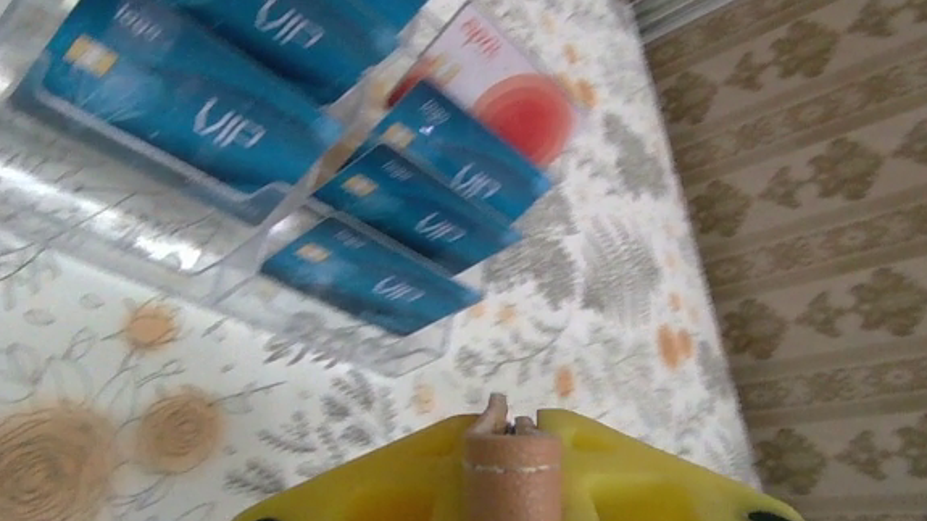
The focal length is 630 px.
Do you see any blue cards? Yes, there are blue cards.
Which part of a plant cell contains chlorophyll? The chloroplast.
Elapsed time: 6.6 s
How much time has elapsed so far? The elapsed time is 6.6 seconds.
How far off are the gripper fingertips from the spot at (513, 491)? Report lengths in centimetres. Format: JSON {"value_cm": 3.5}
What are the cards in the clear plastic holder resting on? The holder with the cards is on a surface covered in a floral pattern.
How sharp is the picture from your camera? The picture is somewhat soft and blurry.
